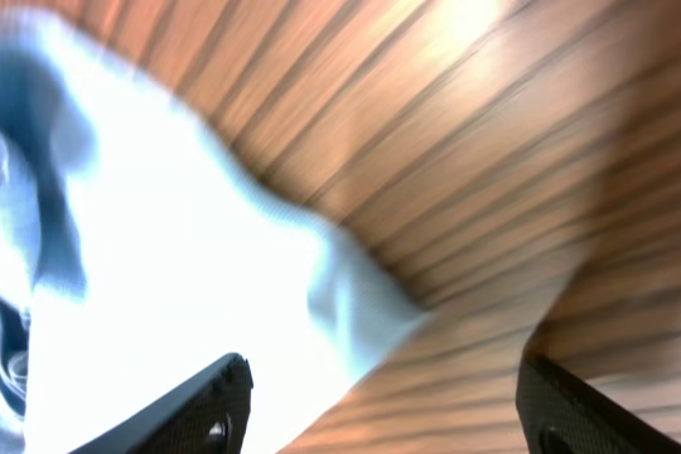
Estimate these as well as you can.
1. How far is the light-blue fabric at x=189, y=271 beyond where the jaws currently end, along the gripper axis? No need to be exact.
About 39 mm.
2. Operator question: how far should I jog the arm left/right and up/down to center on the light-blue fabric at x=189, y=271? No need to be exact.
Left by 61 mm; up by 4 mm.
